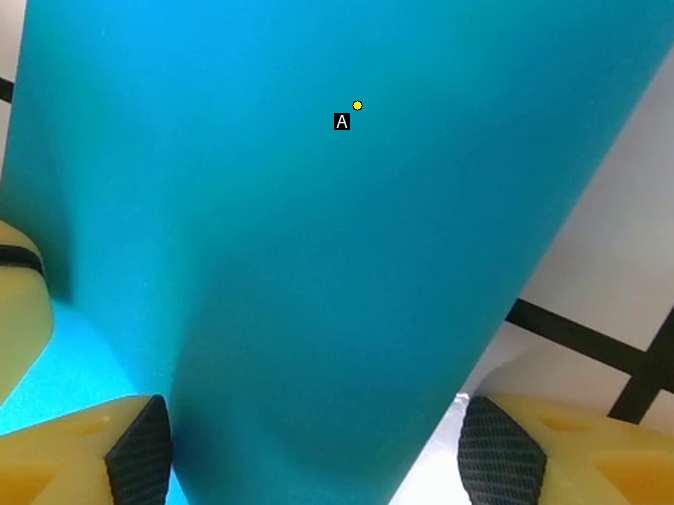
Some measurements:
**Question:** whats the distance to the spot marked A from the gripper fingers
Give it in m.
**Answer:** About 0.049 m from the spot marked A.

